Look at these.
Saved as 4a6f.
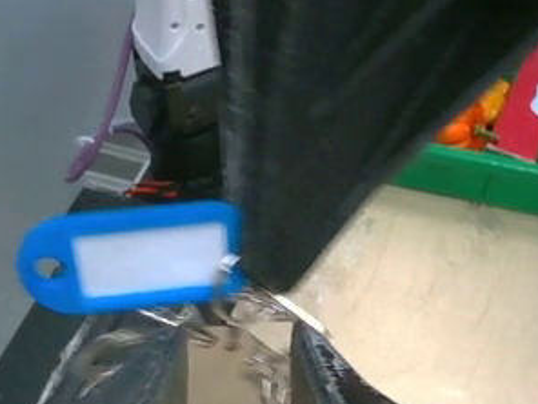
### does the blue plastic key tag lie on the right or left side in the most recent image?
left

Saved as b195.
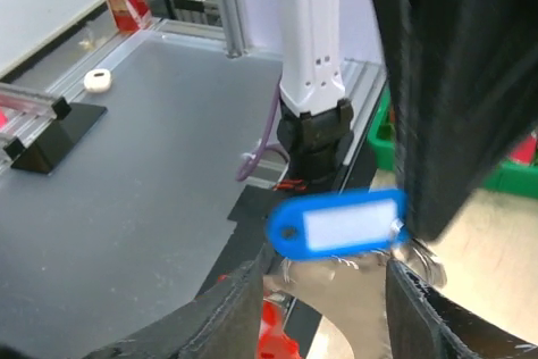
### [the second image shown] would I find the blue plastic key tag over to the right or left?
right

